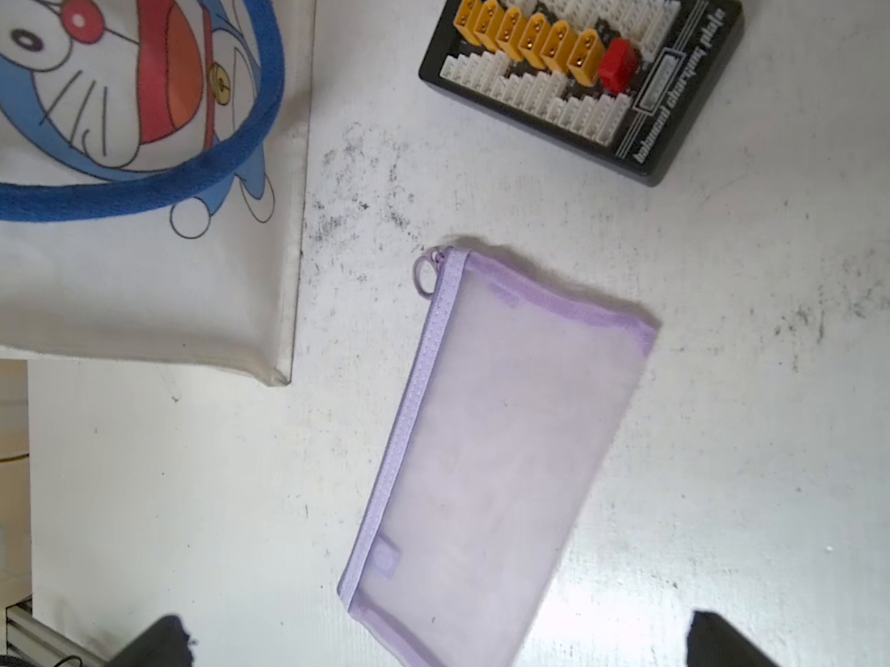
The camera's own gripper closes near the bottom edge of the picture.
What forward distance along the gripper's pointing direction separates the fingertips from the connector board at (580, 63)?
19.1 centimeters
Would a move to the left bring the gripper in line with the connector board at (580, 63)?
No
